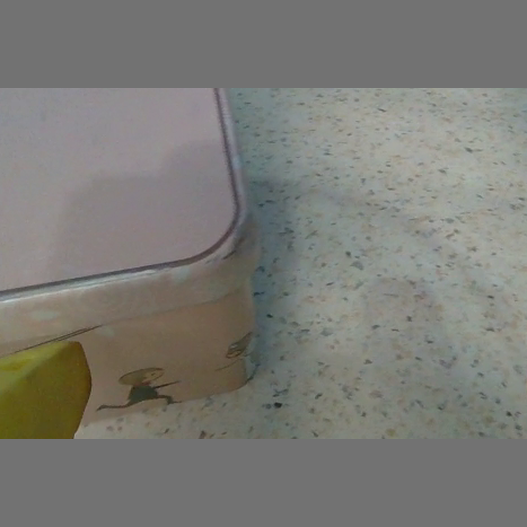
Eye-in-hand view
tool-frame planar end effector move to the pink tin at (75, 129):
6.6 centimeters to the left, 3.6 centimeters up
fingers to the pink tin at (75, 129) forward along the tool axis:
5.2 centimeters
